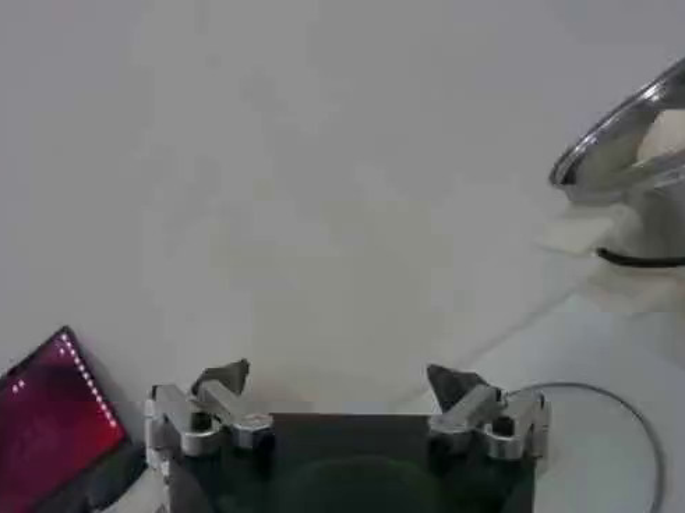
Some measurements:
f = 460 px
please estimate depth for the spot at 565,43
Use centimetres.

The camera is 62.3 cm from the spot at 565,43.

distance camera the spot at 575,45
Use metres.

It's about 0.622 m away.

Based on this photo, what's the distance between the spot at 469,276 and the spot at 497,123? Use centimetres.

Around 22.5 cm.

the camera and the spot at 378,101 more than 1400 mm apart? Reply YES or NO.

NO.

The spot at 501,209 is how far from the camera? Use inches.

Maybe 26.8 in.

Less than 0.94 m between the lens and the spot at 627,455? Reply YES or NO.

YES.

